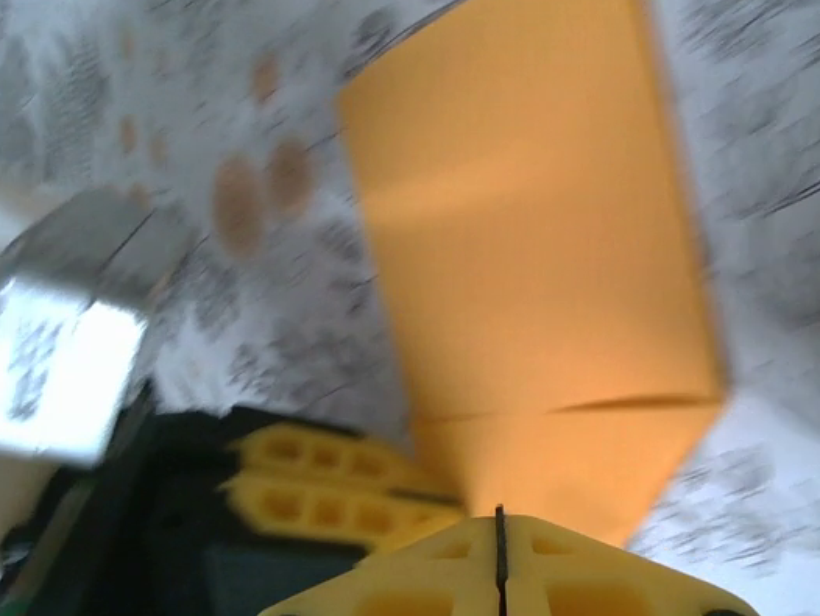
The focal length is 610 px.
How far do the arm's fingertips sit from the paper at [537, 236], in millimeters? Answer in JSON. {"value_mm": 76}
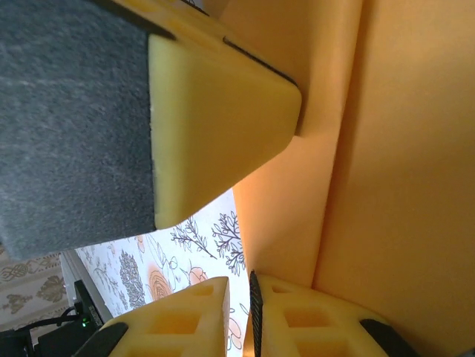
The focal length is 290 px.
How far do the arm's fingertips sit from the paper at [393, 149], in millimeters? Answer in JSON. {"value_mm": 62}
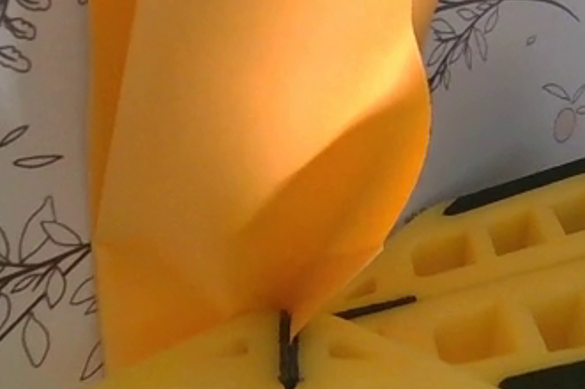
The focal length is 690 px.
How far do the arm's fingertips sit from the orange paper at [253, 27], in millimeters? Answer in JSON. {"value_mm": 47}
